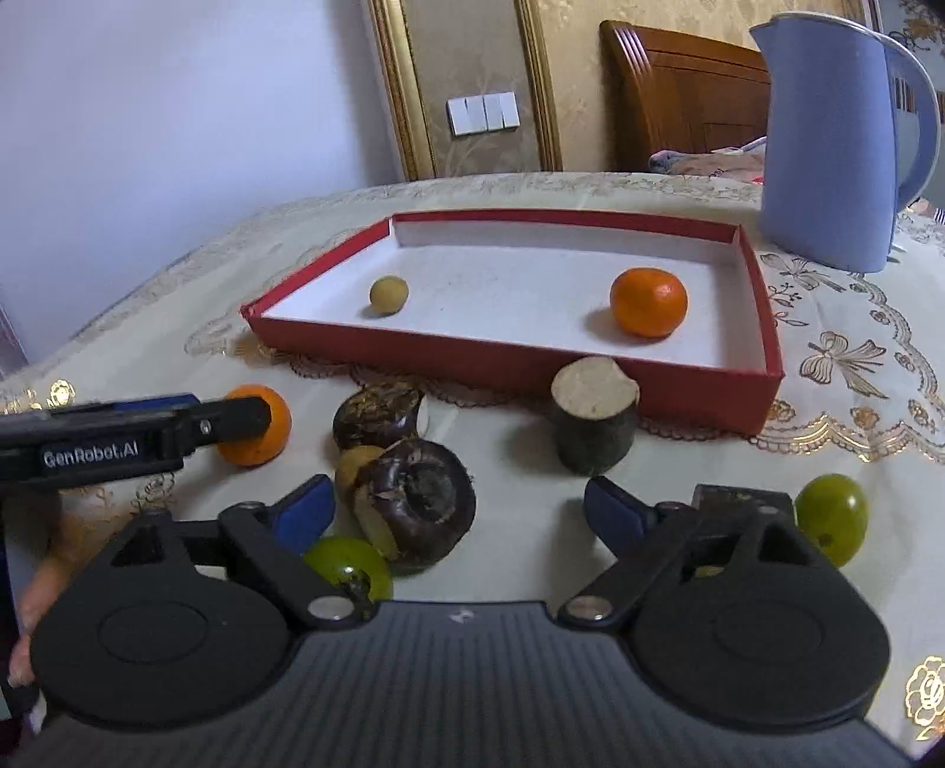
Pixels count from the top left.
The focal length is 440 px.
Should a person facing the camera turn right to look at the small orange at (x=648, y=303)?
No.
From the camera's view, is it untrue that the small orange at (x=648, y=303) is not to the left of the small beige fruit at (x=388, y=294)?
No.
